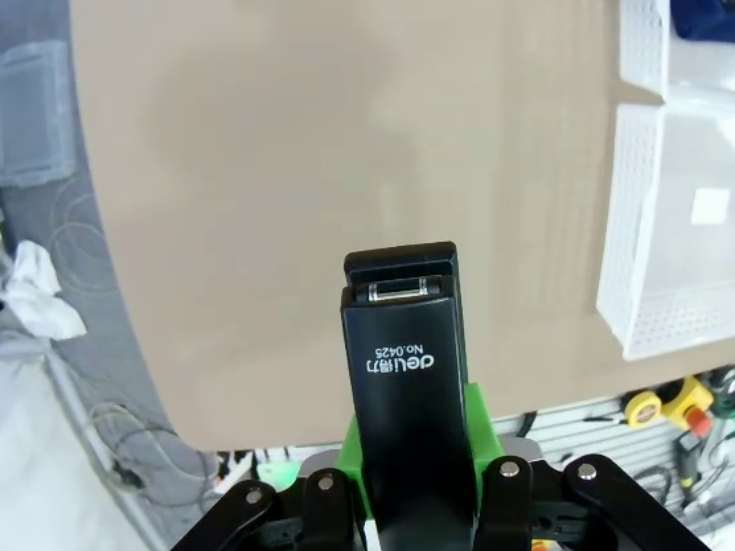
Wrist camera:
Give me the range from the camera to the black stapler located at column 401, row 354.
Approximately 108 mm.
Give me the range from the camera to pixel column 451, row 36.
Approximately 313 mm.
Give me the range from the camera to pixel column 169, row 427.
Approximately 1492 mm.
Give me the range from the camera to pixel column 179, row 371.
Approximately 415 mm.
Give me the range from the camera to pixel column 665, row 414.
Approximately 632 mm.
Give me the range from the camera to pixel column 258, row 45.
Approximately 306 mm.
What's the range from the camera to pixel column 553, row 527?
Approximately 95 mm.
